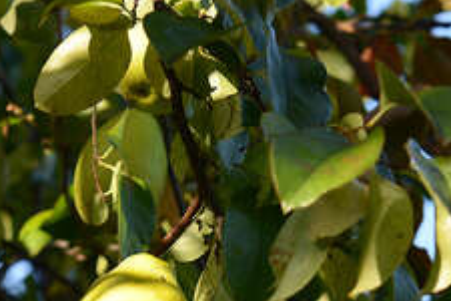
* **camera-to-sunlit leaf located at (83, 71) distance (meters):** 1.148
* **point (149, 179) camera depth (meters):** 1.072
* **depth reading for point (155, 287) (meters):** 1.042
